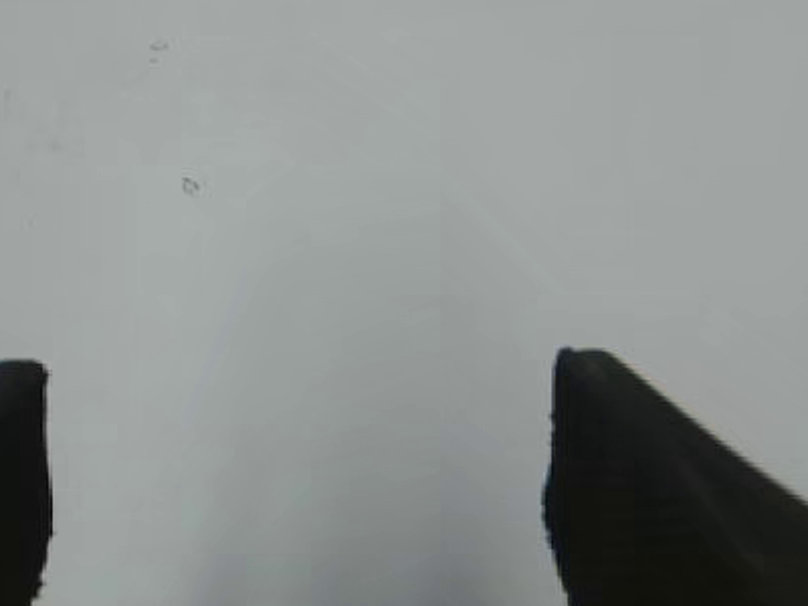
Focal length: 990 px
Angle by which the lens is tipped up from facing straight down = 33°
